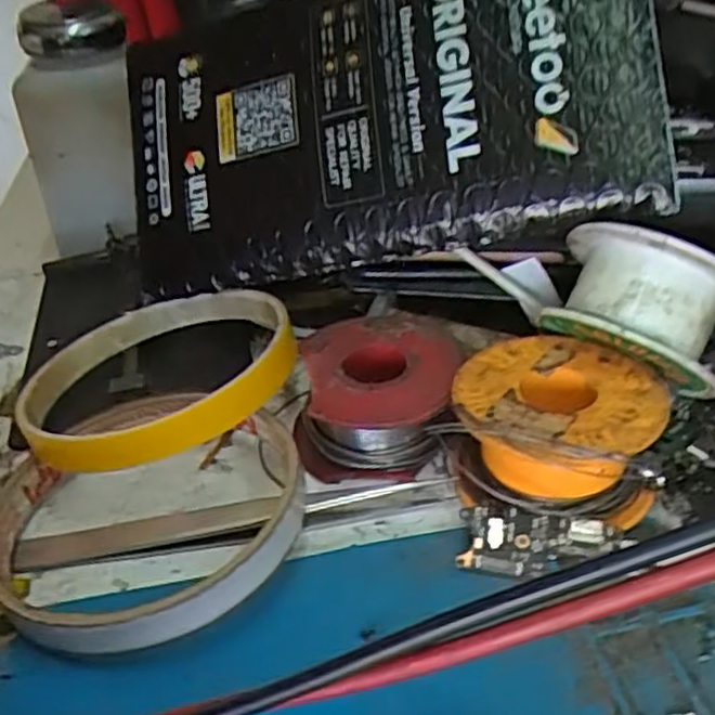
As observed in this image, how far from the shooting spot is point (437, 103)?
0.744 feet

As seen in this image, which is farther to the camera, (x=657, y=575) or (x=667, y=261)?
(x=667, y=261)

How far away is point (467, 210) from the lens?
225 mm

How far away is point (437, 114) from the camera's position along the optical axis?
0.226 meters

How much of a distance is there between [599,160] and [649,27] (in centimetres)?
4.0

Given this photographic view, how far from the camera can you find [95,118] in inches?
12.06

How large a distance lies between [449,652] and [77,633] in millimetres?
93

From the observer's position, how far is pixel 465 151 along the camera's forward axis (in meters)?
0.224

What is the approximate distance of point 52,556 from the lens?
7.93 inches

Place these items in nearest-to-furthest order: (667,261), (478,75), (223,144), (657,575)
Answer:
(657,575) → (667,261) → (478,75) → (223,144)

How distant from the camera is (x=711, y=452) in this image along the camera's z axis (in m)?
0.207

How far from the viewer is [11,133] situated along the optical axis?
1.244 metres

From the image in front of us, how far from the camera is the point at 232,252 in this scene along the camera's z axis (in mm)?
255

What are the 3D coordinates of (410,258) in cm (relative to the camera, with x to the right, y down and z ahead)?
(1.7, -3.1, 24.2)

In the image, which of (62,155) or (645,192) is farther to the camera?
(62,155)

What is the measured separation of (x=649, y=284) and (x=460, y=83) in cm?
8.0

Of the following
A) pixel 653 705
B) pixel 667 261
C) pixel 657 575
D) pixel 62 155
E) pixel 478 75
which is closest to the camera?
pixel 657 575

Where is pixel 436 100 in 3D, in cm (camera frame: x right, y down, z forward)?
(2.3, -7.6, 22.7)

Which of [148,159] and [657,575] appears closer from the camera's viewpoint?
[657,575]

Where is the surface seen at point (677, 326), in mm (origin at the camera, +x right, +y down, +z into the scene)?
(84, -8, 201)

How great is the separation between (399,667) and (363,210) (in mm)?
152

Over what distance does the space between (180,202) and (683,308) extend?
0.533 feet

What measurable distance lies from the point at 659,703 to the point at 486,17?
185 mm
